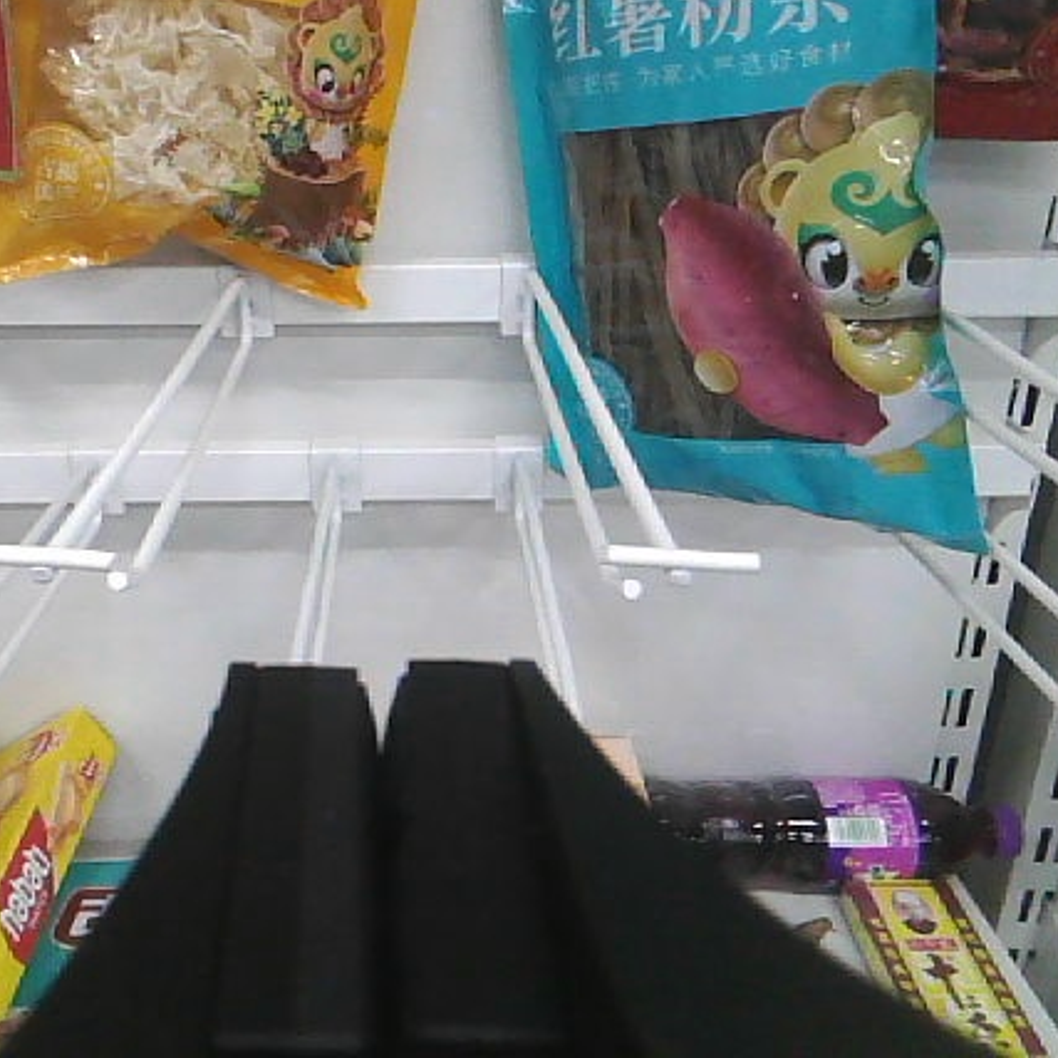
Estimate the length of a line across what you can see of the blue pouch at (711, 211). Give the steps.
Actual size ≈ 17.1 cm
Endpoints: (531, 225), (923, 195)
Size in the image = √((923 - 531)² + (225 - 195)²) = 393 px
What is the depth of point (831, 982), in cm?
7.0
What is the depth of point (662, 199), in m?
0.504
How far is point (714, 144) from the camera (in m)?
0.483
